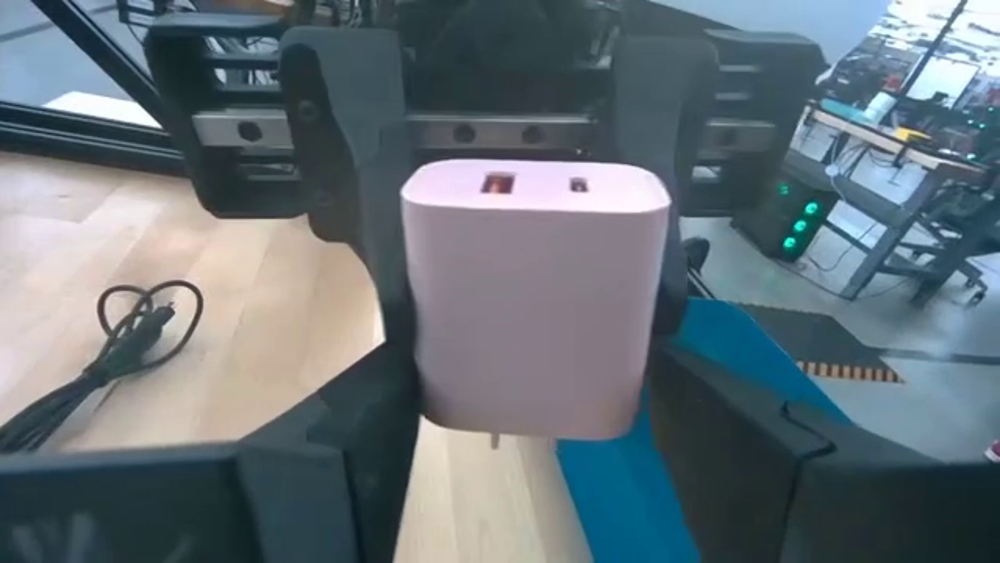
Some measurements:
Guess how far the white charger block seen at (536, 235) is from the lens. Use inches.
Roughly 3.0 inches.

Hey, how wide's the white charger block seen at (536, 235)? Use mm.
Roughly 39 millimeters.

